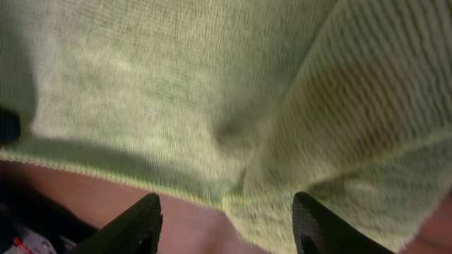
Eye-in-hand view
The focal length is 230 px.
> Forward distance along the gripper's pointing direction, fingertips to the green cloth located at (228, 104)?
2.5 cm.
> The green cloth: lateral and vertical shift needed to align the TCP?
Right 0.2 cm / up 3.7 cm.
